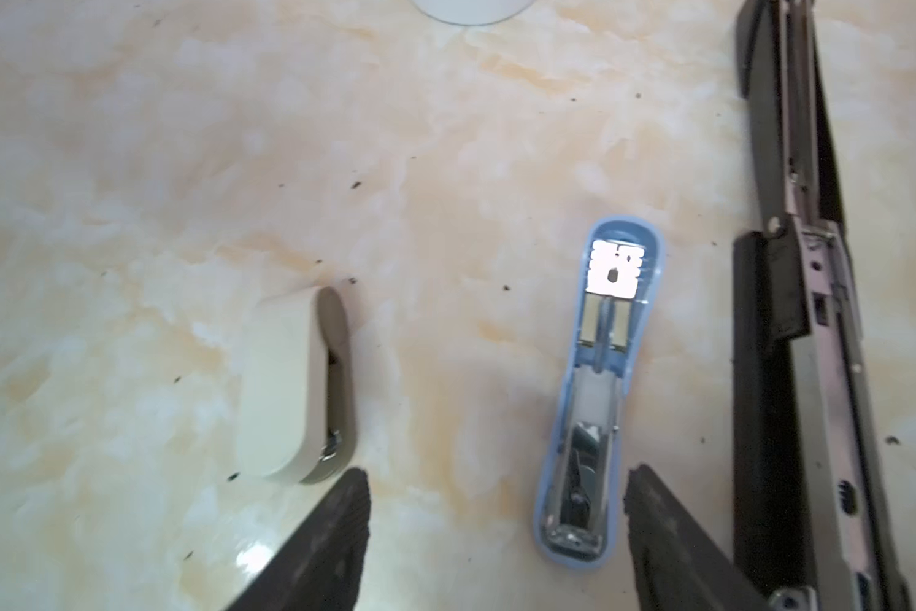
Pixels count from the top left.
(1) Going straight to the small white stapler @ (290, 383) from the small blue stapler @ (600, 395), does the wrist move toward the image's left or right side?
Solution: left
(2) Name the side of the small blue stapler @ (600, 395) where the long black stapler @ (801, 268) isn't, right or left.
Solution: left
(3) Reading the image line by line, starting at the top like a page of text, which of the long black stapler @ (801, 268) or the small white stapler @ (290, 383) comes later?
Solution: the small white stapler
(4) In a left-right flipped copy of this image, is the long black stapler @ (801, 268) to the right or left of the gripper?
Solution: left
(5) Nudging the small white stapler @ (290, 383) so it sits nearer the image's vertical centre line means moving it which way, left or right?
Solution: right
